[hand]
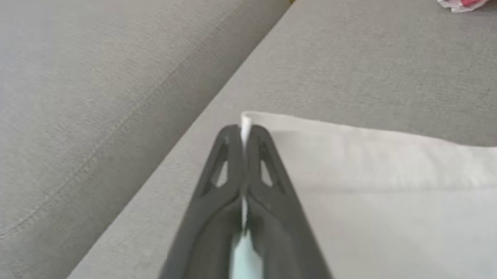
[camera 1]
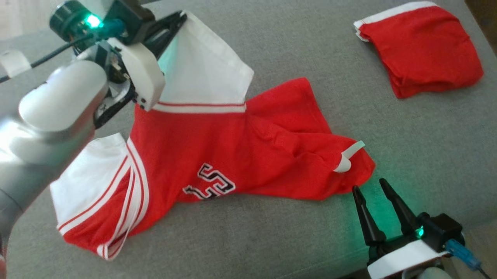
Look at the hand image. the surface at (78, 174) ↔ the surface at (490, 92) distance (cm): 37.3
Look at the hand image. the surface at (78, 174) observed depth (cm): 39.1
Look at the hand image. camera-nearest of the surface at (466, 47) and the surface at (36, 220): surface at (466, 47)
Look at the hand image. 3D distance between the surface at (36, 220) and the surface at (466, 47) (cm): 41.7
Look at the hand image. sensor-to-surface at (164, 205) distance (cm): 30.5
